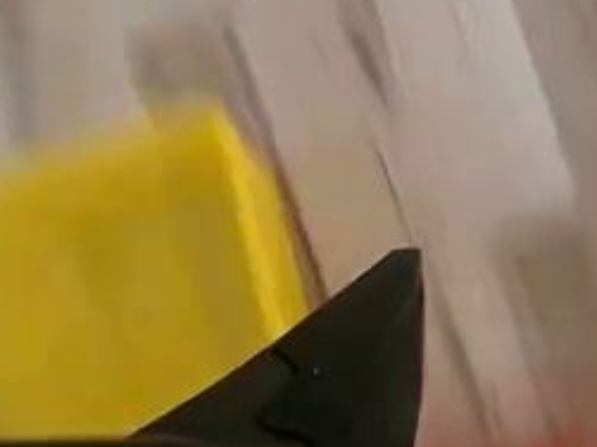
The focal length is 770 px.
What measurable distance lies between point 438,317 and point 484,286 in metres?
0.02

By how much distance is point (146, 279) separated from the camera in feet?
0.89

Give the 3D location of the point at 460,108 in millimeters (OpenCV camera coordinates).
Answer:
(51, -36, 241)

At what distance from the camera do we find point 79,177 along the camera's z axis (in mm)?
286

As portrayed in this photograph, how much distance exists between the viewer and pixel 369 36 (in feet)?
0.82

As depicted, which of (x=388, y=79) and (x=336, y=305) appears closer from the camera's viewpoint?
(x=336, y=305)

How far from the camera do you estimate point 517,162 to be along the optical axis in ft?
0.77

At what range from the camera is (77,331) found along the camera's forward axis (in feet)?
0.93

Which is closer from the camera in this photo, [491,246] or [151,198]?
[491,246]

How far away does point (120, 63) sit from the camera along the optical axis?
281 millimetres

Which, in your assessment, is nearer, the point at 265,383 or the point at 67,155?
the point at 265,383

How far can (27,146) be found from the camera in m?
0.29

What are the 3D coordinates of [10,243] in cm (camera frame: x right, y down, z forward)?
(-9.5, 0.6, 29.3)

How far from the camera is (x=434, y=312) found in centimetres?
24.9

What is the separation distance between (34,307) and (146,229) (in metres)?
0.05

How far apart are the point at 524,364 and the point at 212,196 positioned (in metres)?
0.12

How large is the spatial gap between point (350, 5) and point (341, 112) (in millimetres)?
35

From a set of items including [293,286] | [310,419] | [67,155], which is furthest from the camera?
[67,155]

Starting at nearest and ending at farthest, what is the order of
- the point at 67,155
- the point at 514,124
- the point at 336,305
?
the point at 336,305 → the point at 514,124 → the point at 67,155

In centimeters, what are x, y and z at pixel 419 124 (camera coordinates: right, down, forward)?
(3.9, -3.1, 24.6)

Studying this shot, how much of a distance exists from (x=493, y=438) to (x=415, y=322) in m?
0.17

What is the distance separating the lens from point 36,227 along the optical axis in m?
0.29

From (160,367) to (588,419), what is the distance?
135 mm
